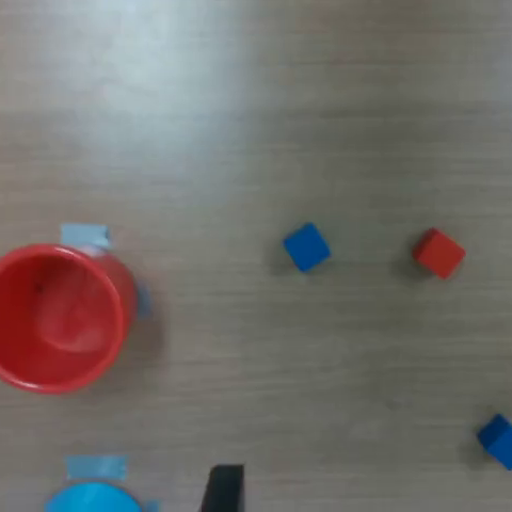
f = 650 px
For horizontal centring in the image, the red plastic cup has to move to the right.
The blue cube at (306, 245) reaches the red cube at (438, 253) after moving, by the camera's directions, 9.3 centimetres right, 0.5 centimetres down and 0.3 centimetres forward.
